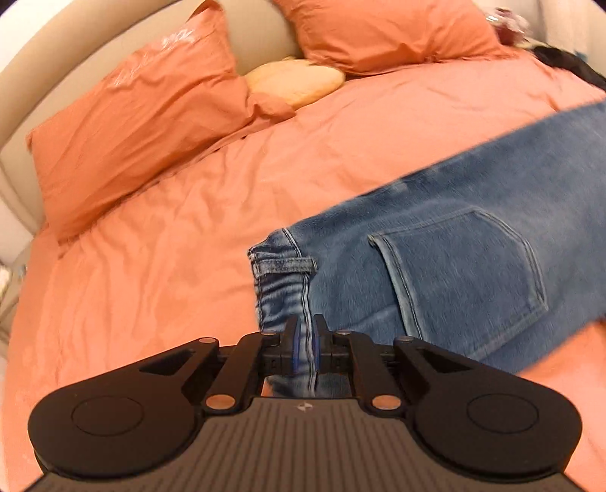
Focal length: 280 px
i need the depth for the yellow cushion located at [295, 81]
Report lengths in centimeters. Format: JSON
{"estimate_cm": 54.1}
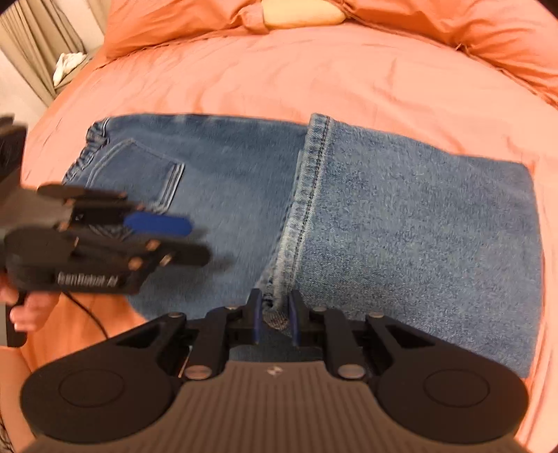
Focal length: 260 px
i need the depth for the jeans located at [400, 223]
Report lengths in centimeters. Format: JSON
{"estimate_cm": 15.4}
